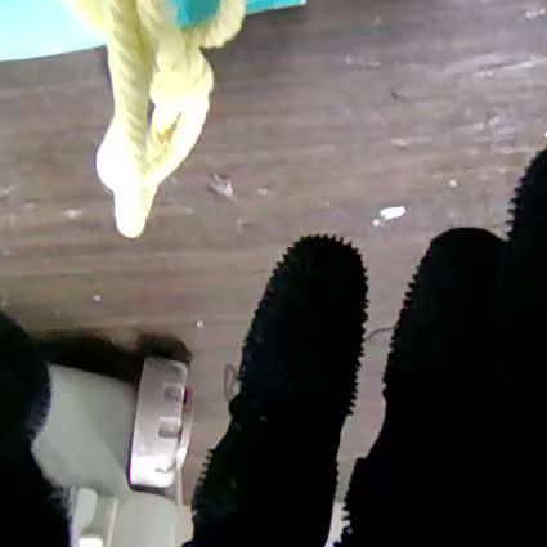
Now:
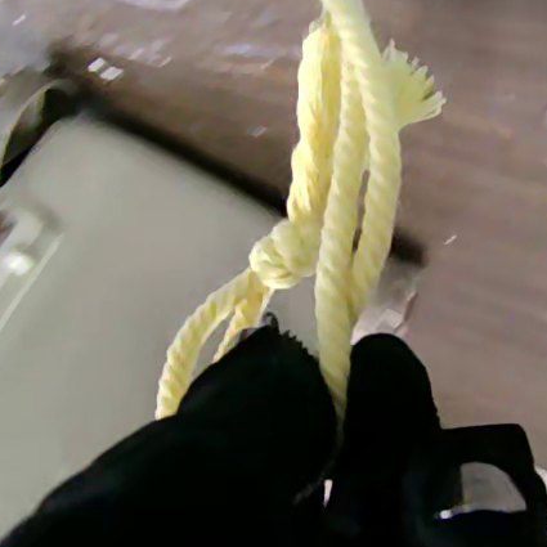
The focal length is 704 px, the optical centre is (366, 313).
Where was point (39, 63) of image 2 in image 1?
out of view
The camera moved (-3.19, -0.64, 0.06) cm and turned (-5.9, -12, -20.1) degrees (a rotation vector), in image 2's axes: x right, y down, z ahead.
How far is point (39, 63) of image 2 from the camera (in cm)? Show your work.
Same point in image 1: out of view, so can't triangulate
Depth ≈ 28.2 cm
